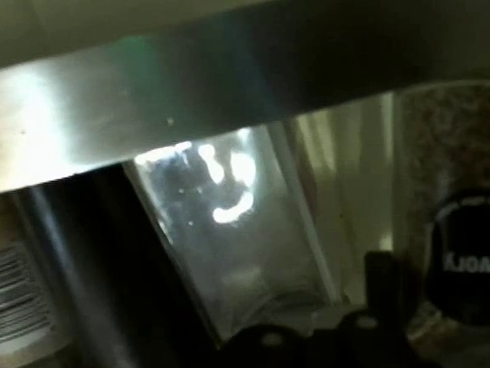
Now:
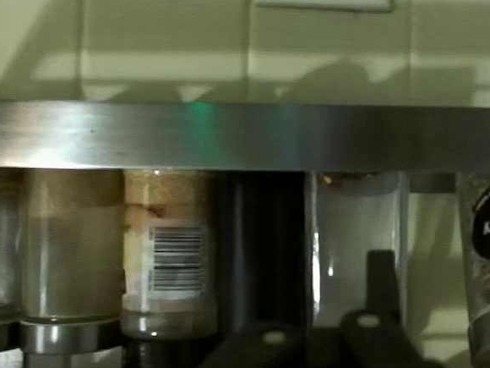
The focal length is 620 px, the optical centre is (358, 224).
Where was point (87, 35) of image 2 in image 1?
out of view
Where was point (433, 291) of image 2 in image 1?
[377, 213]
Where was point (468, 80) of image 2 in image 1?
out of view
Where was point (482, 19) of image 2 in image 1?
out of view
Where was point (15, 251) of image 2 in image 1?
out of view
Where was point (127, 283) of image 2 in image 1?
out of view
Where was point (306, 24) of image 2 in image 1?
out of view
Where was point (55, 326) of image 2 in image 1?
out of view
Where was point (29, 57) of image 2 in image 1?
out of view
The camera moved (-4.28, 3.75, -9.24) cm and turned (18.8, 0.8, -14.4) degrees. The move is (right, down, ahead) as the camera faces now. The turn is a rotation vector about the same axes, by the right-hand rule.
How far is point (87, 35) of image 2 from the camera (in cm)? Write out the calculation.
Match in image 1: out of view, so can't triangulate
Depth by eye ≈ 31.0 cm
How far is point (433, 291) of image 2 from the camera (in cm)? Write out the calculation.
Match in image 1: (377, 213)
Lens distortion: small
With the camera's turn undone = (377, 213) rotated by (-18.8, -0.8, 14.4) degrees = (345, 425)
Parallax in y = 425 − 291 = 134 px
Pixels from centre = 425 − 224 = 201 px
Depth = (focal length × move down − pixels from centre × move ahead) / parallax = (620 × 3.75 − 201 × (-9.24)) / 134 = (2325 − (-1857.24)) / 134 = 4182.24 / 134 = 31.2 cm
